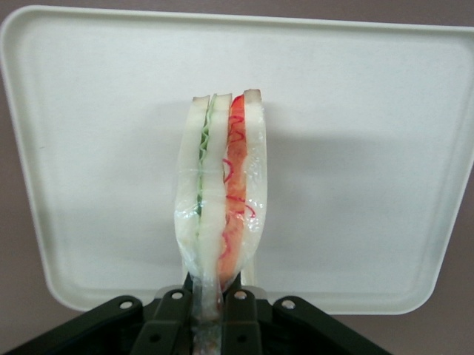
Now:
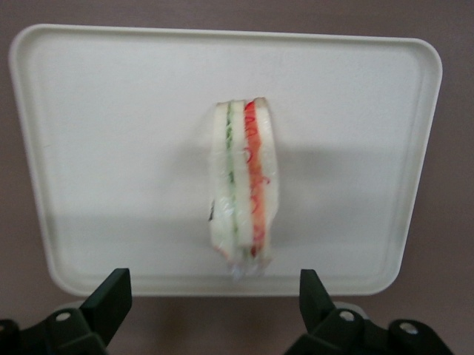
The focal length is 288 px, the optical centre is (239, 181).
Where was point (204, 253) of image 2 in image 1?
hidden
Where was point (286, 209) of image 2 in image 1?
[309, 221]
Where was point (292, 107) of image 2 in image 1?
[321, 107]
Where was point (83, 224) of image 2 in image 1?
[83, 233]
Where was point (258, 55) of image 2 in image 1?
[285, 46]
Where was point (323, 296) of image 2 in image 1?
on the gripper
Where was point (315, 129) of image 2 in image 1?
[347, 132]
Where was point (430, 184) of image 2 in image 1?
out of view
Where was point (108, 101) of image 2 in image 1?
[111, 97]
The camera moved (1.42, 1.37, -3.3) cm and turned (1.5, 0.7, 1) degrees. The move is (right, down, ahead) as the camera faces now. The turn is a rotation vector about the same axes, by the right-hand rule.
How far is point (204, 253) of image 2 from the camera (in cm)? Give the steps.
Same point in image 1: hidden, so can't triangulate
Estimated depth ≈ 31.4 cm
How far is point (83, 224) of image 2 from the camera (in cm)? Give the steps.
Same point in image 1: (83, 233)
Lens distortion: small
Without the rotation = (83, 233) rotated by (-1.5, -0.7, -1) degrees = (79, 244)
Parallax in y = 244 − 224 = 20 px
Pixels from centre = 244 − 181 = 63 px
Depth = (focal length × move down − pixels from centre × move ahead) / parallax = (288 × 1.37 − 63 × (-3.3)) / 20 = (394.56 − (-207.9)) / 20 = 602.46 / 20 = 30.1 cm
